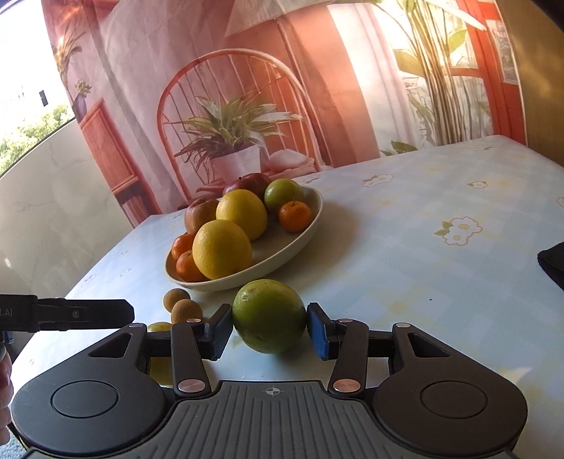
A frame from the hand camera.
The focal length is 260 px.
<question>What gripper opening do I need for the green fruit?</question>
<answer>1.5 in or so.</answer>
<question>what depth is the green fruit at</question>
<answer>About 5.0 in from the camera.</answer>
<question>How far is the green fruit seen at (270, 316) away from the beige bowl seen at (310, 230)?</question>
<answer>My estimate is 4.9 in.</answer>
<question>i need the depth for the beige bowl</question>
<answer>About 9.3 in from the camera.</answer>
